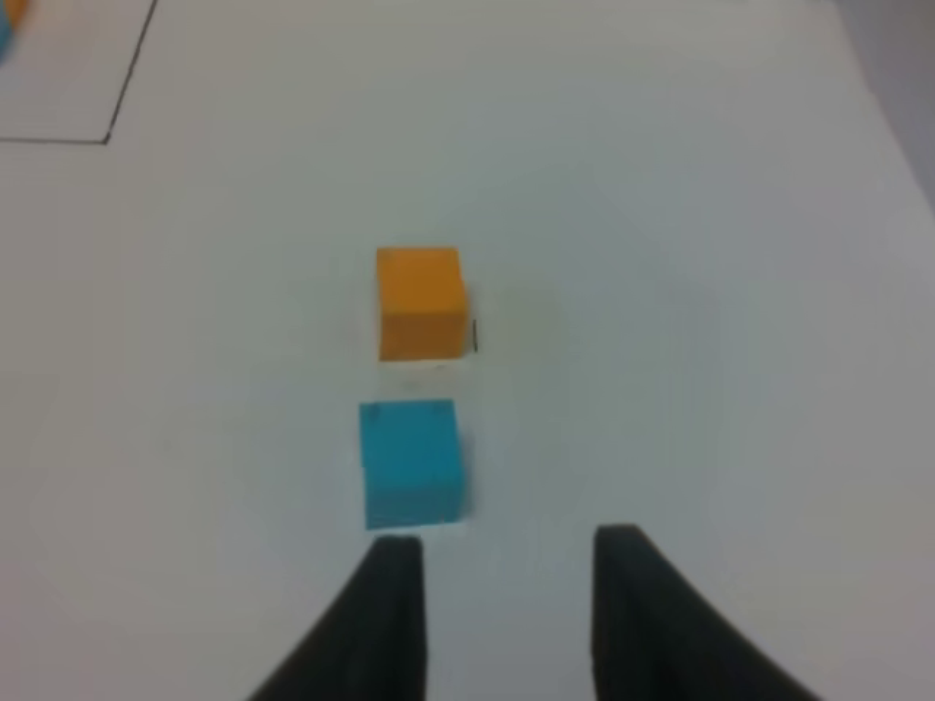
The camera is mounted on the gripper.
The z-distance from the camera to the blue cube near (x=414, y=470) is 36 centimetres.
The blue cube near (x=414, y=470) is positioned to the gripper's left.
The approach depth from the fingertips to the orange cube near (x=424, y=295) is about 29 centimetres.
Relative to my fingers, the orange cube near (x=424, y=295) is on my left.
